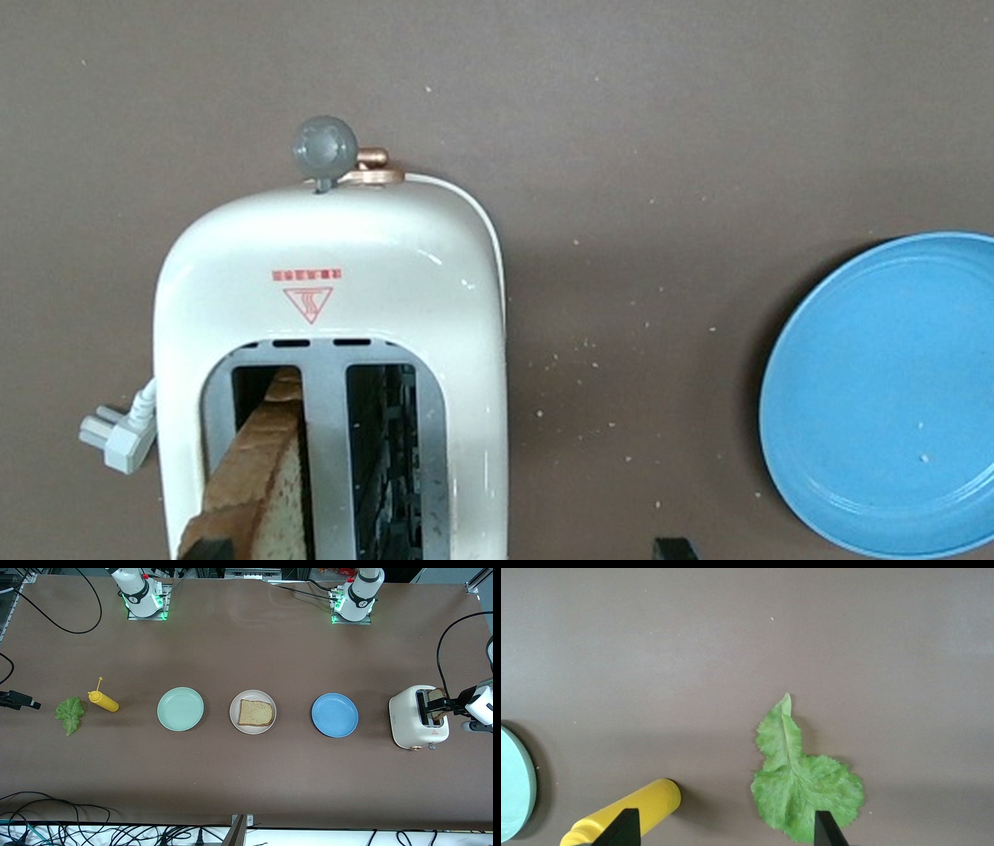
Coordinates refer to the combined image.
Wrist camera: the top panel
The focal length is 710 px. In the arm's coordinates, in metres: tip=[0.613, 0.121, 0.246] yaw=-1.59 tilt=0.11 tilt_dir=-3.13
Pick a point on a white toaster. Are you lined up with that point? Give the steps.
White toaster: pixel (449, 278)
Going straight down, the gripper lands at: (461, 405)
Offset right in the image ≈ -0.003 m
Offset up in the image ≈ 0.047 m
Image right, in the arm's axes = (cos(yaw), sin(yaw)) = (cos(-1.59), sin(-1.59)) = (-0.019, -1.000)
Image up, in the arm's axes = (-sin(yaw), cos(yaw)) = (1.000, -0.019)
Move = offset right × image right + offset up × image up = -0.003 × (-0.019, -1.000) + 0.047 × (1.000, -0.019) = (0.047, 0.002) m
Goal = tip + move = (0.613, 0.121) + (0.047, 0.002) = (0.660, 0.123) m
Length of the move = √(0.047² + 0.002²) = 0.047 m
Lined up (within 0.02 m)? 0.047 ≥ 0.02, so no
